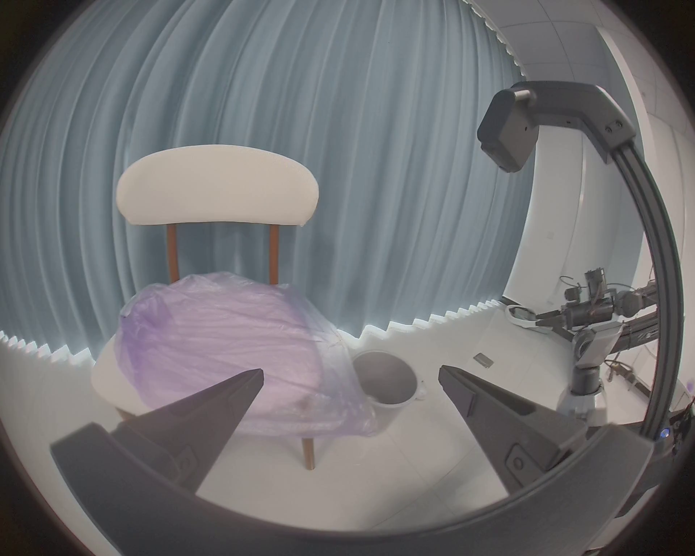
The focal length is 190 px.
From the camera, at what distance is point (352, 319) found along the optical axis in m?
0.981

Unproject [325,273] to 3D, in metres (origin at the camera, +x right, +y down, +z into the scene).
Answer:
(-0.088, -0.023, 0.776)

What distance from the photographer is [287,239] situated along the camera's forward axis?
64.2 centimetres

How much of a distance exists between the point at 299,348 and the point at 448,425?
71.8 cm

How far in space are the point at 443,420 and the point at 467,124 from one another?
1505 mm

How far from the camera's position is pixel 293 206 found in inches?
16.72

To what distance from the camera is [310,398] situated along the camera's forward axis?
22.8cm

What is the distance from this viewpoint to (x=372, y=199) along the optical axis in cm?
77.3

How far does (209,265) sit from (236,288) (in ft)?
1.034

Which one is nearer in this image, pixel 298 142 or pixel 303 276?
pixel 298 142

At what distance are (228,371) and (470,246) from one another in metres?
1.442

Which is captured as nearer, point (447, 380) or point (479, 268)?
point (447, 380)

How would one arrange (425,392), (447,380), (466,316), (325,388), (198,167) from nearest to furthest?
1. (447,380)
2. (325,388)
3. (198,167)
4. (425,392)
5. (466,316)

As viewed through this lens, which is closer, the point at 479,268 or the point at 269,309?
the point at 269,309

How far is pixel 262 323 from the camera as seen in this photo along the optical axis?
1.082 ft

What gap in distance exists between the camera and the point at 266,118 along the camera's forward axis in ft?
1.595

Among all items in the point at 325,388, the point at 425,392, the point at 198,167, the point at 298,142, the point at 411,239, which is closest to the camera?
the point at 325,388

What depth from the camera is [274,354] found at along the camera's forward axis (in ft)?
0.902

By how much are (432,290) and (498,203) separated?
35.48 inches

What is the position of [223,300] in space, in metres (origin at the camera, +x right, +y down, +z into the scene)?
(-0.258, 0.045, 0.348)

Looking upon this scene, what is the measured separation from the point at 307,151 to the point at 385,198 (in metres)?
0.372

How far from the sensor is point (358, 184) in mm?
717

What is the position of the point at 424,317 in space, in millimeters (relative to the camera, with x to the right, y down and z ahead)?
(543, 271, 1246)
